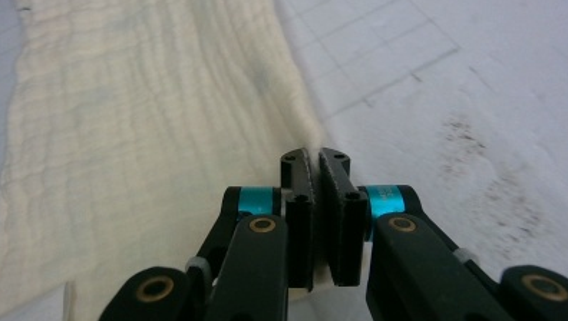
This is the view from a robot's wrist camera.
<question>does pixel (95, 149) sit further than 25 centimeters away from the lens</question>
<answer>no</answer>
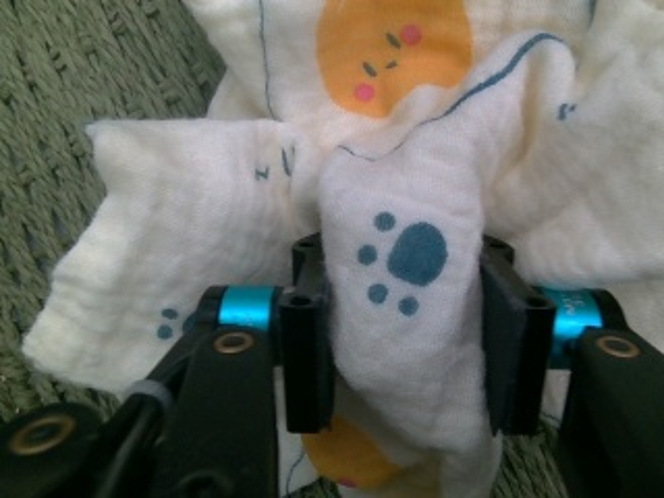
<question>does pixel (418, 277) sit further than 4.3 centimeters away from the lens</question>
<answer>yes</answer>
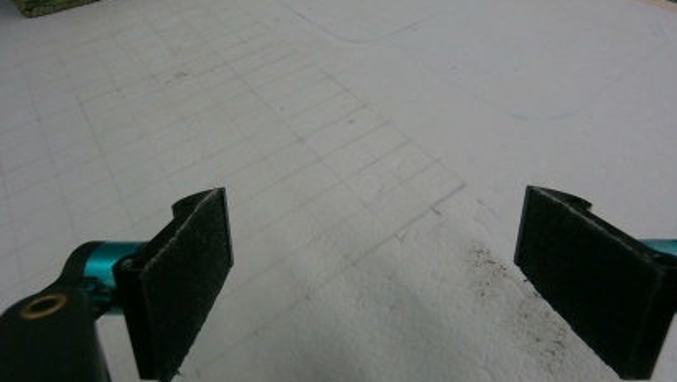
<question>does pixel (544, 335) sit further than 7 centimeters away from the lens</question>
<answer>yes</answer>
